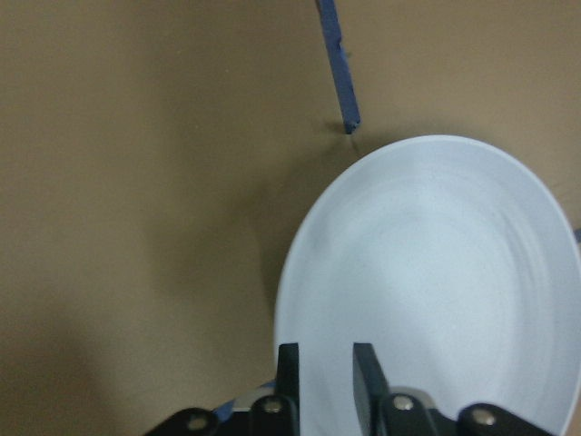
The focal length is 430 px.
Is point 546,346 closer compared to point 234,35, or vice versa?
point 234,35

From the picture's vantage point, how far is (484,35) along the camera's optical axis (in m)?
0.24

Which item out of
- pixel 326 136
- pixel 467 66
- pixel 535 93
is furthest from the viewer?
pixel 535 93

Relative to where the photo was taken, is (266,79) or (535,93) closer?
(266,79)

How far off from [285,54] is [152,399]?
0.18 meters

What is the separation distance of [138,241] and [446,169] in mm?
159

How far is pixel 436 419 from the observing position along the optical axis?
3.94 inches

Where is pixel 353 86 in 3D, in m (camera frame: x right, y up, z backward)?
(0.029, 0.068, -0.221)

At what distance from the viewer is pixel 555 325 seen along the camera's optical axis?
0.25 m

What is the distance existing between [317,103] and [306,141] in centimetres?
2.0

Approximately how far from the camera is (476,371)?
0.25 m

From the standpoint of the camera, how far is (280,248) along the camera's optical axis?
0.728ft

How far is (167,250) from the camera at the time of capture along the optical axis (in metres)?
0.20

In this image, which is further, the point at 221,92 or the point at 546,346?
the point at 546,346

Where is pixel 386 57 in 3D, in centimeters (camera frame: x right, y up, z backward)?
(4.7, 8.4, -22.4)

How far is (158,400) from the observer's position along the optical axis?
21.1 cm

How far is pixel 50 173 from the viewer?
7.04 inches

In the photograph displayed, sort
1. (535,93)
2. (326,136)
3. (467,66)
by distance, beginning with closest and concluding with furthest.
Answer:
(326,136)
(467,66)
(535,93)

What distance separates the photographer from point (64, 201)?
0.18 meters

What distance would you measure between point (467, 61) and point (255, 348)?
0.653 ft

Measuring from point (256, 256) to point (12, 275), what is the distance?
0.352ft

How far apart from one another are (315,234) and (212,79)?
0.283 ft

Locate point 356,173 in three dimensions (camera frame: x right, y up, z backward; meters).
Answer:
(0.028, 0.021, -0.203)
